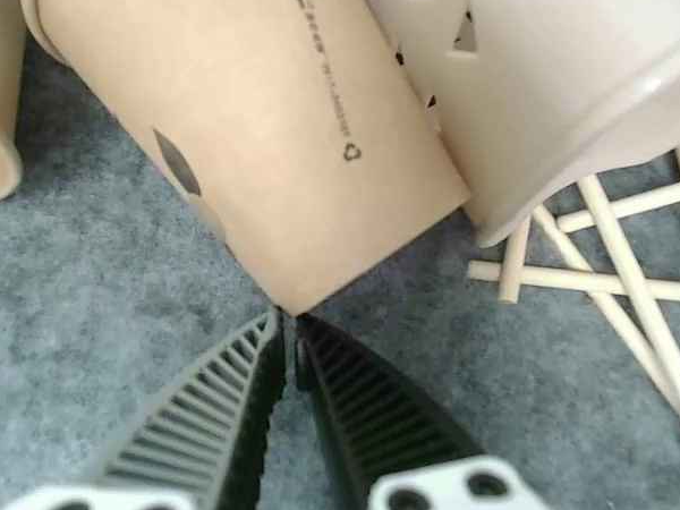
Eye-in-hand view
How much distance separates the camera from the surface at (600,173)?
A) 16.5 cm B) 7.7 cm C) 3.6 cm D) 1.7 cm
A
From this vantage point, how far off is the surface at (264,388)?
A) 10.6 cm B) 21.7 cm C) 44.7 cm D) 5.1 cm
A
how far apart the surface at (264,388) and the surface at (139,447)
A) 1.6 cm B) 2.7 cm
B
I want to know how far the surface at (139,447) is from the camera.
A) 8.5 cm B) 13.3 cm
A
How much distance lies between the surface at (297,32) and the surface at (232,125), point to point?
A) 1.2 cm B) 0.7 cm C) 2.3 cm
C
how far the surface at (6,337) from the surface at (287,42)
A) 7.0 cm B) 16.6 cm C) 10.8 cm
C
So how far away from us is the surface at (6,337) in this picture?
A) 24.9 cm B) 13.8 cm
B
